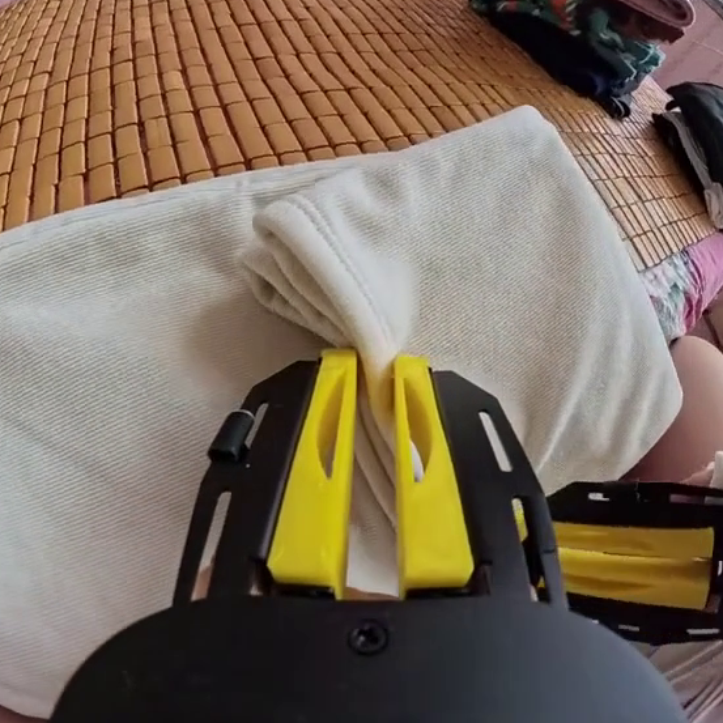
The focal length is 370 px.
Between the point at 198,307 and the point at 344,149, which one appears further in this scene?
the point at 344,149

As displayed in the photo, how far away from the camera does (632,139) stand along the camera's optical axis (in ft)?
1.362

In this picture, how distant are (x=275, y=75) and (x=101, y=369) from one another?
0.301m

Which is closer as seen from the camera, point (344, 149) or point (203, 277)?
point (203, 277)

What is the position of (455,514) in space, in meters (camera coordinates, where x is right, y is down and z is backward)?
(0.019, 0.032, -0.071)

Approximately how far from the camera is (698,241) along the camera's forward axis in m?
0.387

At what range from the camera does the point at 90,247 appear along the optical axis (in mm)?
155

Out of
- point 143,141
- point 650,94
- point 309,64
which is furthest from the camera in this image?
point 650,94

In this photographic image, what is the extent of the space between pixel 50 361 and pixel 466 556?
7.55 inches

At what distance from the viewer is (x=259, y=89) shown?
266 mm

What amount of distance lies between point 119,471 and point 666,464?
0.402 m

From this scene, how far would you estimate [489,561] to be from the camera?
6.2 centimetres

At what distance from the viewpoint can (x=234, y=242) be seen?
0.602 feet

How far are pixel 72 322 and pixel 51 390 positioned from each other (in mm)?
35

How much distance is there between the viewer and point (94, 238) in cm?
15.6

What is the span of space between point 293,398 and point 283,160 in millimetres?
217

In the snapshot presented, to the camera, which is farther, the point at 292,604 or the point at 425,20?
the point at 425,20

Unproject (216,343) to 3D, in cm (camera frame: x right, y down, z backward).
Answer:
(-7.0, -0.8, -17.0)

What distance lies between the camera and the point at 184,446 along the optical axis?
0.510ft

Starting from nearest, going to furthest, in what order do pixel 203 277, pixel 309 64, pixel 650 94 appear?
1. pixel 203 277
2. pixel 309 64
3. pixel 650 94

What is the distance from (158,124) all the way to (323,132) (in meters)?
0.135

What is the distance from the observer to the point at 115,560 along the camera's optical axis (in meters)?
0.132

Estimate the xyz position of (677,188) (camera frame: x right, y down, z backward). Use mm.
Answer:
(505, -274, -412)
